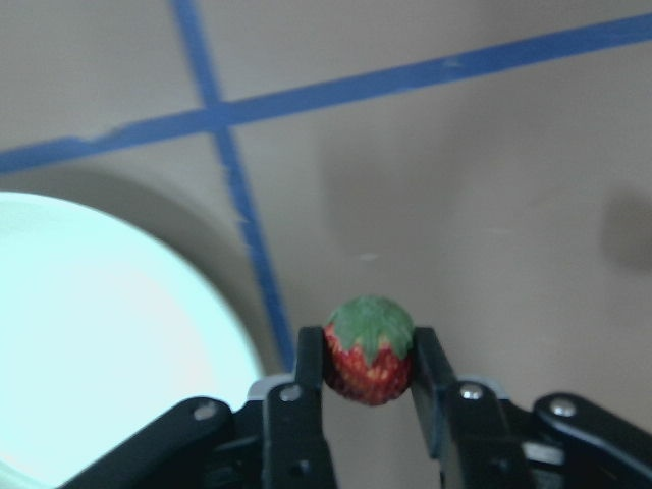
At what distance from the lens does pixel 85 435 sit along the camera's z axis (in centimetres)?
25.6

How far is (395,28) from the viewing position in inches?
7.56

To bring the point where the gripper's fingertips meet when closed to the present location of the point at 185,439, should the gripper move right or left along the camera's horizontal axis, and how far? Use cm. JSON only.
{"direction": "left", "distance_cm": 4.1}

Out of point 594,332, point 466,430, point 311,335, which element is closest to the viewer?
point 466,430

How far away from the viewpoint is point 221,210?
221 mm

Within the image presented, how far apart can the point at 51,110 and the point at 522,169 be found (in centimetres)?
21.0

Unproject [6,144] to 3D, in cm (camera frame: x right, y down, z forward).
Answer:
(-14.9, -4.5, 21.6)

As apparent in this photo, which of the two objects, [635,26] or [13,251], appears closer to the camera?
[635,26]

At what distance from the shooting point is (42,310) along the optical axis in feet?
0.755

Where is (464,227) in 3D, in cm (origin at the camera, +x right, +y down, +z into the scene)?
(6.1, -0.7, 22.2)

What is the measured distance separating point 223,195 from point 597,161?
0.548 ft

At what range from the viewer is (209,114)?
207 mm

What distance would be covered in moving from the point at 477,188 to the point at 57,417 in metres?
0.244

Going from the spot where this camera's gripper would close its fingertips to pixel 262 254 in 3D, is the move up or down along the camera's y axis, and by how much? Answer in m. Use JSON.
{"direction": "up", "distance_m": 0.033}

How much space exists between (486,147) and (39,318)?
0.226m

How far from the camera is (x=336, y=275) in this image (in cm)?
23.2

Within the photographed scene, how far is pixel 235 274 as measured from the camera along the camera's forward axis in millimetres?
233

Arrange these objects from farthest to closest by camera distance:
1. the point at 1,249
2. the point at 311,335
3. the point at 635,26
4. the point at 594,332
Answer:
the point at 594,332, the point at 1,249, the point at 635,26, the point at 311,335

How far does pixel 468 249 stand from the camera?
8.91 inches

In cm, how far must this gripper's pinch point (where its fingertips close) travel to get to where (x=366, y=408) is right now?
11.6

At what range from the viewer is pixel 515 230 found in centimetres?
22.2

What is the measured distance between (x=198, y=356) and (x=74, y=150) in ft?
0.380

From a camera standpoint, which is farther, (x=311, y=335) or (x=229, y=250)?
(x=229, y=250)

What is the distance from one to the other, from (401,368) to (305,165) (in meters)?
0.106

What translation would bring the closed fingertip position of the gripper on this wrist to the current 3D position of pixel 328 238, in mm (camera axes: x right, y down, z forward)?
(-14, -40, 66)

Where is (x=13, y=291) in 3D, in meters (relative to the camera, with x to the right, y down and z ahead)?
(-0.151, 0.023, 0.224)

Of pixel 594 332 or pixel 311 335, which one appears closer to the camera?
pixel 311 335
